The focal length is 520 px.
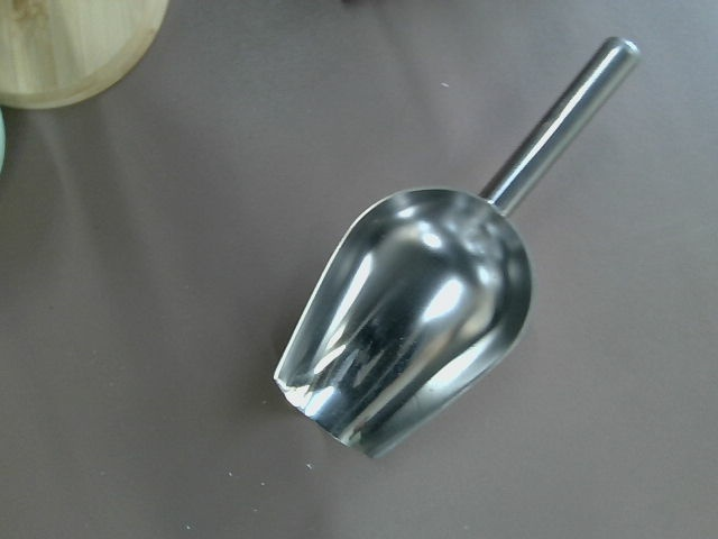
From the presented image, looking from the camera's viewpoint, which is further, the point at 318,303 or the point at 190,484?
the point at 190,484

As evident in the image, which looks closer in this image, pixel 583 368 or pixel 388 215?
pixel 388 215

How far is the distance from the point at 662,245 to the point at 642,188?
3.4cm

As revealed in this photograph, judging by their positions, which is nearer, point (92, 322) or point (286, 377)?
point (286, 377)

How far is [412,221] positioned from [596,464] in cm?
16.9

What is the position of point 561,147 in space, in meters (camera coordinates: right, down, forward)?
(0.094, -0.056, 0.242)

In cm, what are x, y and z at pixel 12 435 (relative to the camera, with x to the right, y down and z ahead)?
(-19.5, 9.4, 29.0)

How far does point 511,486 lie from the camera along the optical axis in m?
0.284

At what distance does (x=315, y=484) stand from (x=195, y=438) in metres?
0.071

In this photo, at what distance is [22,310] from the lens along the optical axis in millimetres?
292

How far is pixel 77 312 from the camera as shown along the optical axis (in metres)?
0.291

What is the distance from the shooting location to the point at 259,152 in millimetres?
293

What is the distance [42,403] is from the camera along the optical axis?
290 mm

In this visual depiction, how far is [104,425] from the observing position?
0.289m

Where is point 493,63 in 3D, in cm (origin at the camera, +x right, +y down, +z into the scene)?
(7.5, -11.5, 29.2)

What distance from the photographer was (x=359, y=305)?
0.261 metres

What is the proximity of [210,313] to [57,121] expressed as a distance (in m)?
0.141

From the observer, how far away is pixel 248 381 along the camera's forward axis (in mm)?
289

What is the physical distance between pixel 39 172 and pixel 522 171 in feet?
0.864

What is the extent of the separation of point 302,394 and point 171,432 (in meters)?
0.080

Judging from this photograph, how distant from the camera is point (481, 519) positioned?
28.3 centimetres
